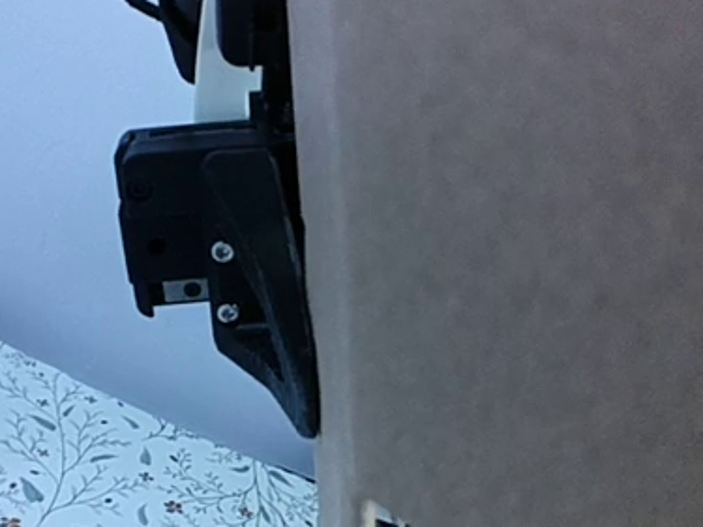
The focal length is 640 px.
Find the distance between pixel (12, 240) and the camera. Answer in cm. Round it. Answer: I'd estimate 72 cm.
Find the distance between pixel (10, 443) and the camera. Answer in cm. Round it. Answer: I'd estimate 52 cm.
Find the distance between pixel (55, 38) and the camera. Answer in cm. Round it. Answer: I'd estimate 67 cm.
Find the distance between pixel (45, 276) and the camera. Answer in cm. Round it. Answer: I'd estimate 72 cm.
